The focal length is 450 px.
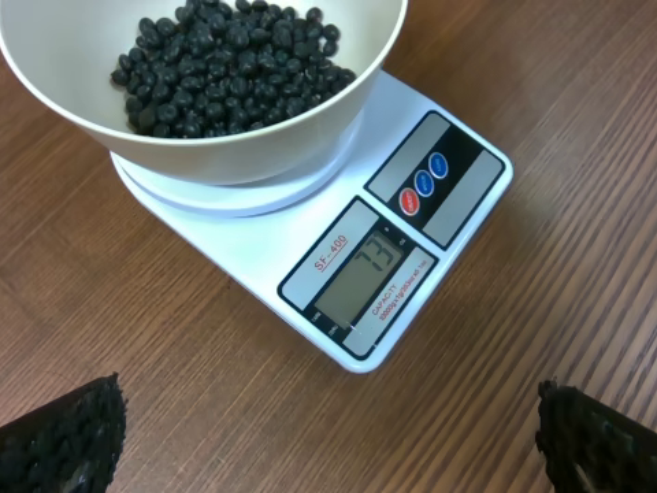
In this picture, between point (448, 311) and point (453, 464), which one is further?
point (448, 311)

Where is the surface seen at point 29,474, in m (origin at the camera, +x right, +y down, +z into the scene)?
(-0.046, 0.035, 0.069)

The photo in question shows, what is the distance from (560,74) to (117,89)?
10.98 inches

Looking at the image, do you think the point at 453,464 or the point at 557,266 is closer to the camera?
the point at 453,464

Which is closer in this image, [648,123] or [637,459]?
[637,459]

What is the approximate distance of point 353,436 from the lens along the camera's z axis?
0.713 ft

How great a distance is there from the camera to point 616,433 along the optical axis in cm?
7.2

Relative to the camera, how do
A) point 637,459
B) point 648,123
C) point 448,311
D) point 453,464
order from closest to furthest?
point 637,459 → point 453,464 → point 448,311 → point 648,123

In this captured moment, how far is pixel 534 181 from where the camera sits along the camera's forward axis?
0.880 feet

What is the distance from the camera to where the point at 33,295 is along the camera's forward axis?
0.793 feet

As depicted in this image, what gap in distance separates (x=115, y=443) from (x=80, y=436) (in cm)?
1.5

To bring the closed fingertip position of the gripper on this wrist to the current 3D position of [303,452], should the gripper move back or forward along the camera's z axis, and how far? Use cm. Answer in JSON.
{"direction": "forward", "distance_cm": 11.9}

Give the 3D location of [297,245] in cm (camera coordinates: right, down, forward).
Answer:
(-1.5, 0.0, 22.7)

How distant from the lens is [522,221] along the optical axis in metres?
0.259

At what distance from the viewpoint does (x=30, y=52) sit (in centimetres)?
18.3

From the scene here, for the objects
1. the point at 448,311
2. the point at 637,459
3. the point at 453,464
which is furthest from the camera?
the point at 448,311

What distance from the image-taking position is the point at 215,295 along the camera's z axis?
0.242 meters

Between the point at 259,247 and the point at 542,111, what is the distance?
20.6 centimetres

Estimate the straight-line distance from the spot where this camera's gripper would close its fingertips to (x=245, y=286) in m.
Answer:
0.136

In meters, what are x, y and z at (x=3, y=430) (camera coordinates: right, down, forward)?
(-0.050, 0.029, 0.069)

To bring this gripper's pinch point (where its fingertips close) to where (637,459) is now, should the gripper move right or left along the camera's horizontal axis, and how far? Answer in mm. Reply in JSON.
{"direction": "right", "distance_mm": 46}

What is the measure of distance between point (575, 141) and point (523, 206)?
0.062m

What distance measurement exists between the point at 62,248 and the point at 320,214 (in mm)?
147

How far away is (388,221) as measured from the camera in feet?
0.773

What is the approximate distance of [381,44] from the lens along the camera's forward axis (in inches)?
7.53

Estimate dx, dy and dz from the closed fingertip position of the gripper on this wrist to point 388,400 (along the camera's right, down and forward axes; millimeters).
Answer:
(28, 44, 128)

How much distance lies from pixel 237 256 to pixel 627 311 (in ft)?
0.706
